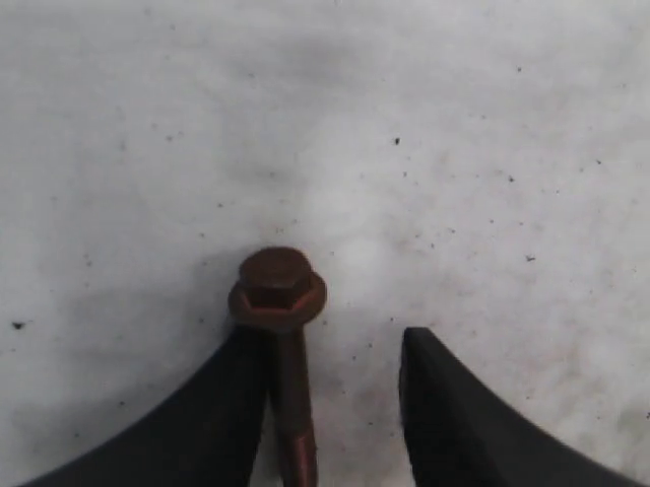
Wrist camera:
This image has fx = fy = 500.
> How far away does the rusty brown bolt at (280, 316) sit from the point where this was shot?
9.1 cm or so.
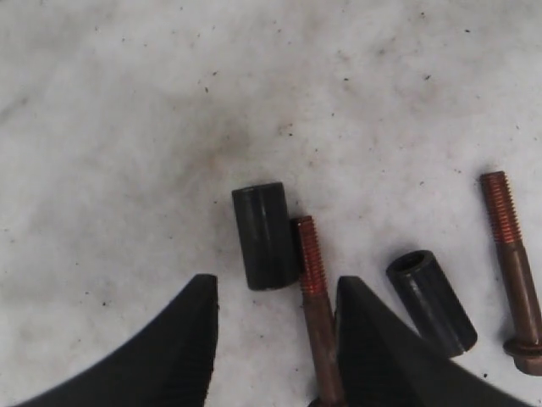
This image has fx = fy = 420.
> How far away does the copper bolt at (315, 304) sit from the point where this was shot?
14.1 cm or so.
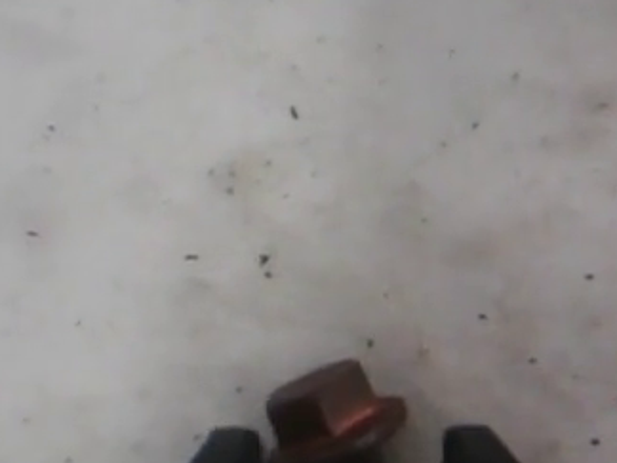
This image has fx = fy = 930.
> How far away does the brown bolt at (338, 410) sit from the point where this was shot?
11.9 cm or so.
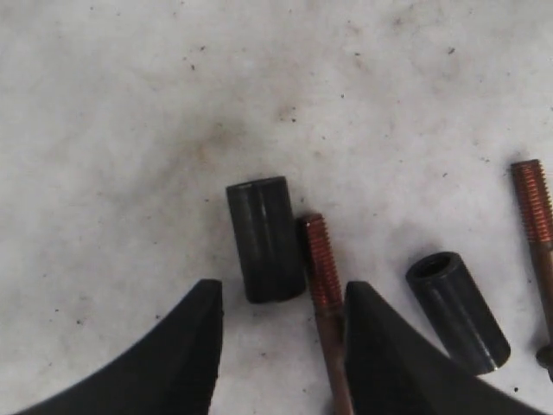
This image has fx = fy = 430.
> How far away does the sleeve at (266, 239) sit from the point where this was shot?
11.5 cm or so.
